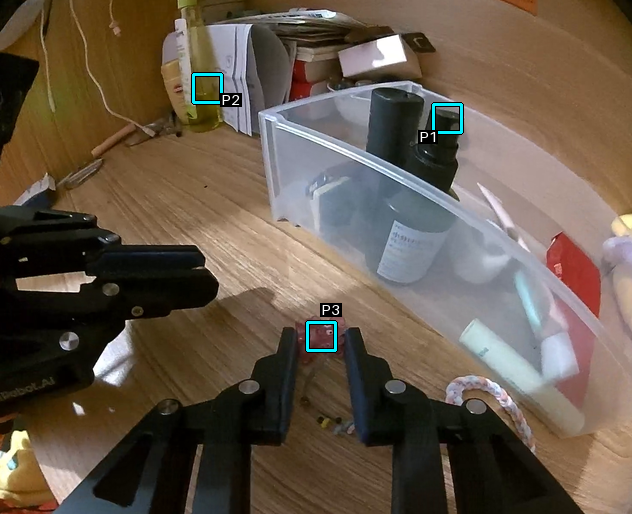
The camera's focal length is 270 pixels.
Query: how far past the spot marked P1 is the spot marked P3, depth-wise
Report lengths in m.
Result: ~0.045 m
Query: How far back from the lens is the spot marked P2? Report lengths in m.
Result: ~0.254 m
